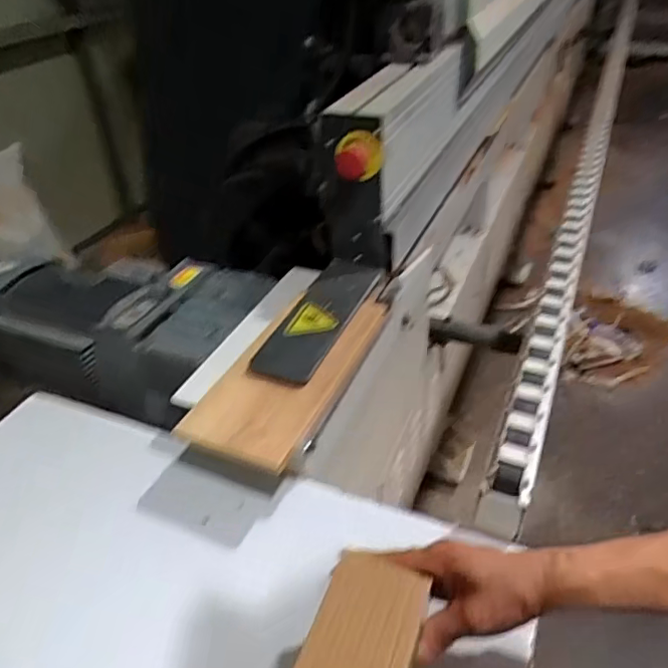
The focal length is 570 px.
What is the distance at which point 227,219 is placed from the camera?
3.933 ft

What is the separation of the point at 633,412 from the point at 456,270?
2.907 feet

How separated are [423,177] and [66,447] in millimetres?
672

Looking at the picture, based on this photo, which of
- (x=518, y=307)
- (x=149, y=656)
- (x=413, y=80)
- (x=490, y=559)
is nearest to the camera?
(x=490, y=559)

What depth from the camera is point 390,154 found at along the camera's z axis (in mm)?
750

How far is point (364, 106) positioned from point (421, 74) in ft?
0.54

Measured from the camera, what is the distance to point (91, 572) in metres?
0.65

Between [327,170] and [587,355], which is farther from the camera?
[587,355]

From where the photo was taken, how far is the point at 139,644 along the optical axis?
24.78 inches

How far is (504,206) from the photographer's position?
6.593ft

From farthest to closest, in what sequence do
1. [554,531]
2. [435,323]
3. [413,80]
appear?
[554,531]
[435,323]
[413,80]

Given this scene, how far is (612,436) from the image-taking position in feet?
6.22

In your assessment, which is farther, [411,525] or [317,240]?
[317,240]

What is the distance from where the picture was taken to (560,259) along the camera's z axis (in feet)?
2.98

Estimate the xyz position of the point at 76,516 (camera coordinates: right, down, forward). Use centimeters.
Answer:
(-30.1, 21.4, 66.7)

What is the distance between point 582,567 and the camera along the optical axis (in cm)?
42.7

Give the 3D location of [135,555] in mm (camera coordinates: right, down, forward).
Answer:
(-226, 252, 648)

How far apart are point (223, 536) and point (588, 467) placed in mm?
1516

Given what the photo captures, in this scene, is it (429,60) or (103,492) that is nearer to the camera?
(103,492)

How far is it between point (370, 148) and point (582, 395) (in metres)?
1.63

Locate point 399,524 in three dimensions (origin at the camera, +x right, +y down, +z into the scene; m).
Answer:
(0.072, 0.211, 0.627)

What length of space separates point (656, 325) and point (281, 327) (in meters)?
2.22

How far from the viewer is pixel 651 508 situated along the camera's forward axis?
180.3 centimetres
